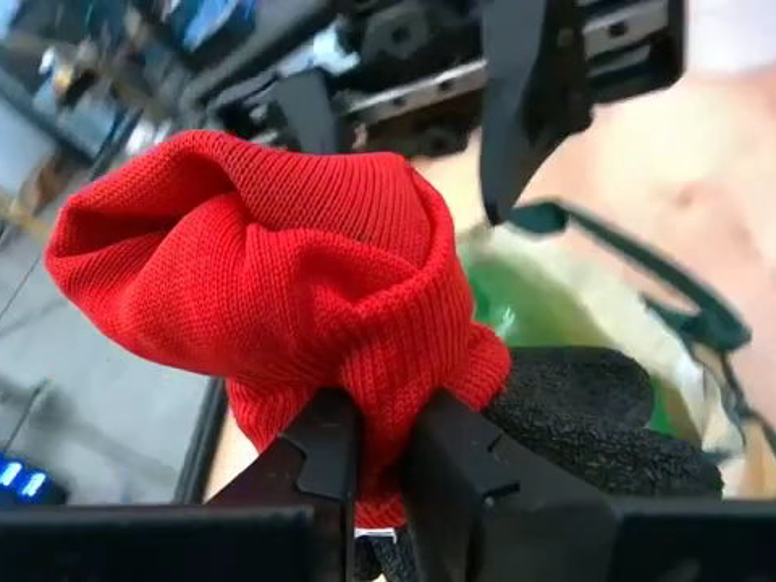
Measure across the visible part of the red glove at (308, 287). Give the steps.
Physical span ≈ 6.7 cm
Edge pixels: (136, 159), (439, 385)
Span in the image = √((439 − 136)² + (385 − 159)²) = 378 px
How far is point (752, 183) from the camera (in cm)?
36.8
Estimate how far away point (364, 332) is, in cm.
8.4
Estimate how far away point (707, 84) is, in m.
0.444
